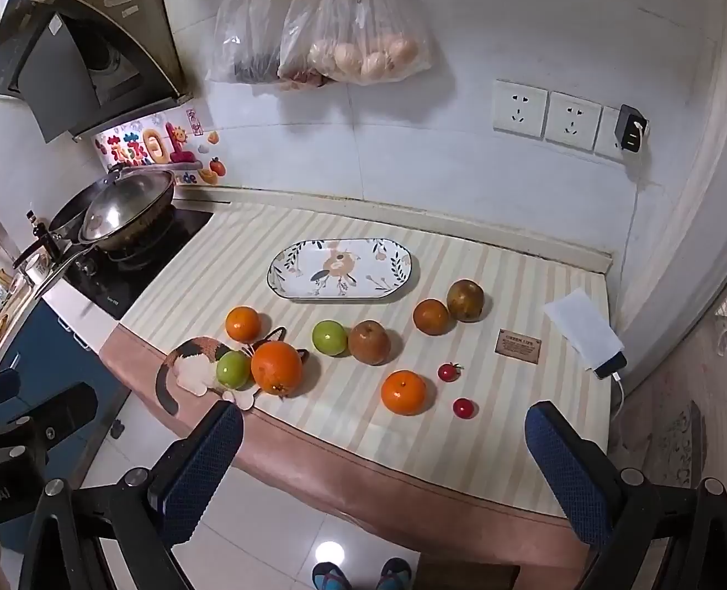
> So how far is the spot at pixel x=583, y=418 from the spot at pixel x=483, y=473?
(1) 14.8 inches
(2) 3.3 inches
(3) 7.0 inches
3
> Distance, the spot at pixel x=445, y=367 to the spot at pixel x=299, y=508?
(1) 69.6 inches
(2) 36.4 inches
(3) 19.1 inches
2
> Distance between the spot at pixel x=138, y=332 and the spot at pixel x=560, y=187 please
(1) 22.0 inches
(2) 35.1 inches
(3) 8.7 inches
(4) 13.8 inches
2
